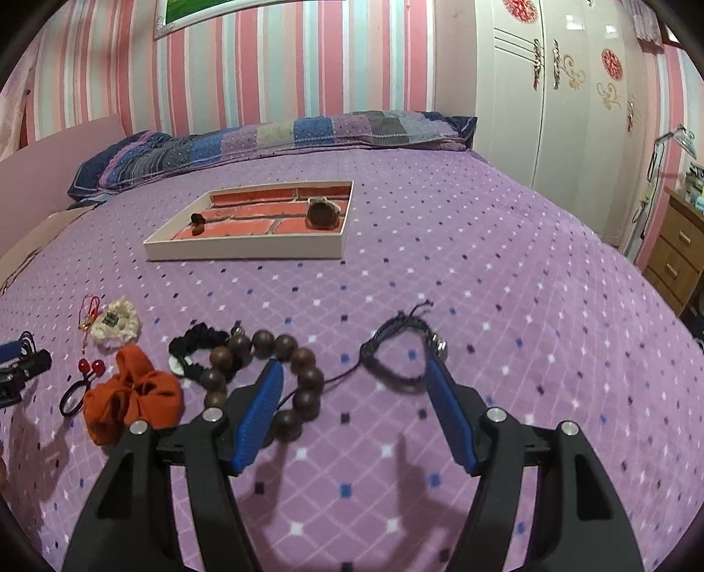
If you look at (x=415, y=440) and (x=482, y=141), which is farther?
(x=482, y=141)

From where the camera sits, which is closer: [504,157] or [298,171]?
[298,171]

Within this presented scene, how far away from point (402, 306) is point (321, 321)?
0.258 feet

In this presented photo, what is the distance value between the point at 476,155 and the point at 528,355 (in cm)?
112.0

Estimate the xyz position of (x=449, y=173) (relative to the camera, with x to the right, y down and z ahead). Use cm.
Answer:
(28.2, -32.8, 70.7)

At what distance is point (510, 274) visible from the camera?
0.298 m

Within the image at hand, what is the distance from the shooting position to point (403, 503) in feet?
0.379

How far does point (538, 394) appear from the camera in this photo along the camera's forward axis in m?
0.165

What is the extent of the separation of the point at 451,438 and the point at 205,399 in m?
0.163

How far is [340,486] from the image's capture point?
0.418ft

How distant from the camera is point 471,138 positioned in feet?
3.415

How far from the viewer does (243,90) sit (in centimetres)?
131.1

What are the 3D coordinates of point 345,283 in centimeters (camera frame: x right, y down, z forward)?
(-0.7, -0.3, 30.0)

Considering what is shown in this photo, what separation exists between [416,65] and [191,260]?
1770 mm

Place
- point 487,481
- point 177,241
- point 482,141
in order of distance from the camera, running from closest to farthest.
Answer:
point 487,481 < point 177,241 < point 482,141

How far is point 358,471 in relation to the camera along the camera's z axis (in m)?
0.135

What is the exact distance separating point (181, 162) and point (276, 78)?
0.859 m

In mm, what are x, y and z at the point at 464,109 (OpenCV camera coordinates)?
(558, -882, 1061)

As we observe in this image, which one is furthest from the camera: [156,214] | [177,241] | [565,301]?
[156,214]

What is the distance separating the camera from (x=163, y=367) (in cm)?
19.7

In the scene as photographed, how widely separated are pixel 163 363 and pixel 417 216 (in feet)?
1.371

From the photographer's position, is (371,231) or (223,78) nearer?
(371,231)

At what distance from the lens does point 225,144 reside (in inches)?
38.57
